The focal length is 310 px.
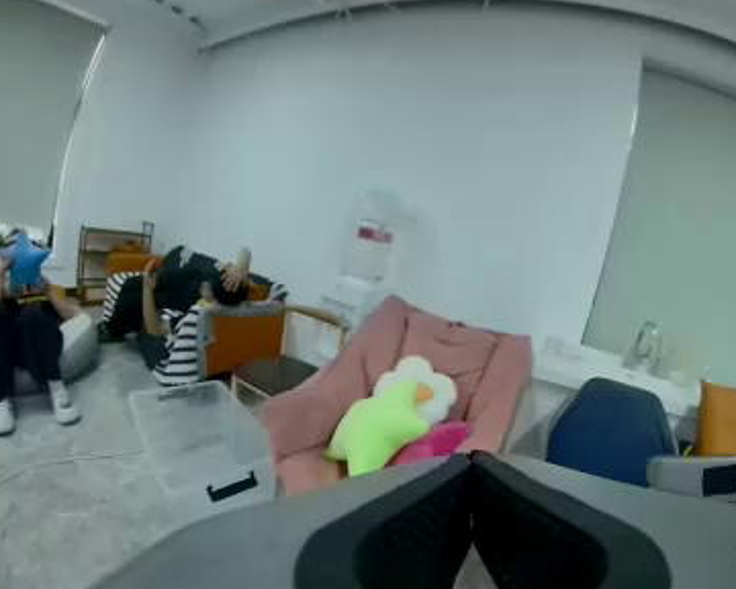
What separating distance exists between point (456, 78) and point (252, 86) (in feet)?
5.623

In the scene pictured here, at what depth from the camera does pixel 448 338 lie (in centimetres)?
114.3

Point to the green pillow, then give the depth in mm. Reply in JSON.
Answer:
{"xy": [377, 426], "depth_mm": 791}

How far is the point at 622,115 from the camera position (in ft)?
3.622

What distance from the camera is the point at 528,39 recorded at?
1308mm

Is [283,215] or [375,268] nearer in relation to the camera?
[375,268]

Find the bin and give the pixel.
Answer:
[193,430]

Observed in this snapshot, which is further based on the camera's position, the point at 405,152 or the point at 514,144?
the point at 405,152

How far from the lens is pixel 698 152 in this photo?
3.168 feet

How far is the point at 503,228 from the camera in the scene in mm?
1440

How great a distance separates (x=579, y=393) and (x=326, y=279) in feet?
4.182

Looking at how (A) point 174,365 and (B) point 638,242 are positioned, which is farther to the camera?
(A) point 174,365

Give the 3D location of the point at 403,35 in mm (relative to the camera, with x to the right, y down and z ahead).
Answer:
(129, -1677, 1687)

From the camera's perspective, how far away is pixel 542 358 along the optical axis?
3.552ft

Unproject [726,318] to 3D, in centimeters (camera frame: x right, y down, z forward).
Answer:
(184.3, 11.9, 92.1)

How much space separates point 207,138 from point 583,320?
3.187 metres

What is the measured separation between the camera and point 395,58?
1715 millimetres

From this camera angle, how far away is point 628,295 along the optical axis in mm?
1190

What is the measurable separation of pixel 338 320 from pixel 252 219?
121.7 centimetres
